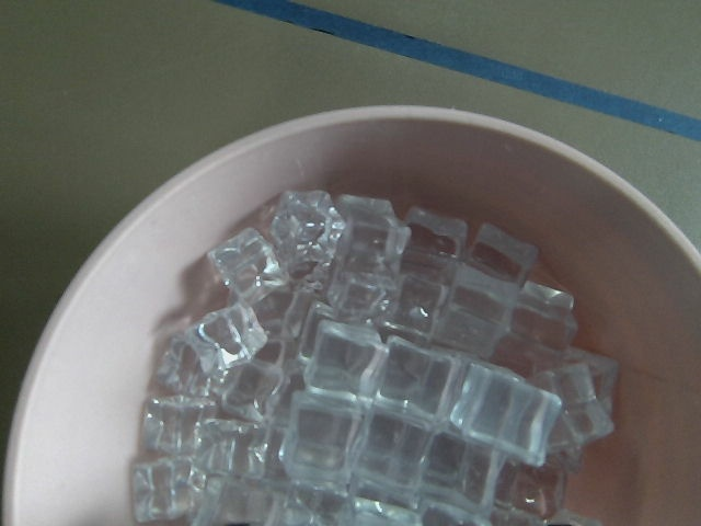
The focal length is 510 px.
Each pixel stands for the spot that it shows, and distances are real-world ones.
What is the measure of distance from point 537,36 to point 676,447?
184 mm

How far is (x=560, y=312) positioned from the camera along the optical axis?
182mm

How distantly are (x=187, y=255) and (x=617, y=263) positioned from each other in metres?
0.138

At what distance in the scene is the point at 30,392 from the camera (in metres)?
0.127

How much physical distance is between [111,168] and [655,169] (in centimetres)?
25.1

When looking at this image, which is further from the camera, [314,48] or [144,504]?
[314,48]

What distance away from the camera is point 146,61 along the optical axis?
231mm

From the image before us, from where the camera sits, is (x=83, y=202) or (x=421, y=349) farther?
(x=83, y=202)

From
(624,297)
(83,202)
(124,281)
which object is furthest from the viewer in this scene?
(83,202)

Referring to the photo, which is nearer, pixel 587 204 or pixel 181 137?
pixel 587 204

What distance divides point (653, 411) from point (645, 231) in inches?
2.64

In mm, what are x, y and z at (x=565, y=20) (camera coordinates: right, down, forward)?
(101, -114, 240)

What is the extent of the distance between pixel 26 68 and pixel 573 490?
0.290 metres

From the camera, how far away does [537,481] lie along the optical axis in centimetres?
18.2

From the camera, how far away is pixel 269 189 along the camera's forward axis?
16.2cm

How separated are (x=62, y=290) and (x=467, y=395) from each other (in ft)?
0.585

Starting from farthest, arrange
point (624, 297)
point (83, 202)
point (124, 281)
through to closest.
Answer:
point (83, 202) > point (624, 297) > point (124, 281)

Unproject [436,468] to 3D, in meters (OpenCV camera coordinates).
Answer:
(0.028, 0.069, 0.170)

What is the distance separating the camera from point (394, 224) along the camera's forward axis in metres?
0.181

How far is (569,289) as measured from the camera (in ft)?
0.606

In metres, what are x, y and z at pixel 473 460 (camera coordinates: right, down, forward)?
(0.040, 0.066, 0.168)

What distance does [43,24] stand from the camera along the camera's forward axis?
0.231m

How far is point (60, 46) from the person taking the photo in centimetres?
23.0
